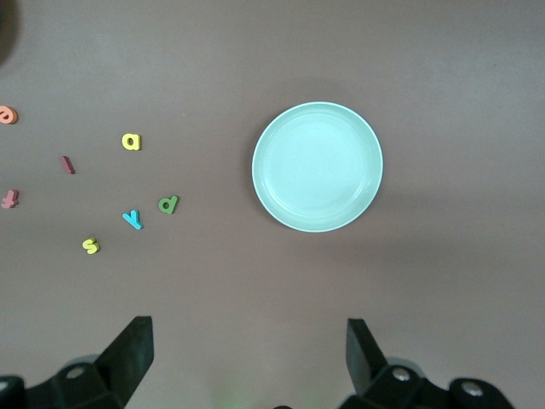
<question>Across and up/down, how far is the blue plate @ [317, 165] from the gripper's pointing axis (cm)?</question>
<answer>right: 8.1; up: 8.1</answer>
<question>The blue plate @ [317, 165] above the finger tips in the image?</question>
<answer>yes</answer>
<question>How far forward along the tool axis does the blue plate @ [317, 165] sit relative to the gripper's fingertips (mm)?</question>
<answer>366</answer>
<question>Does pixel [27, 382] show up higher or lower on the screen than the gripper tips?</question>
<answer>lower</answer>
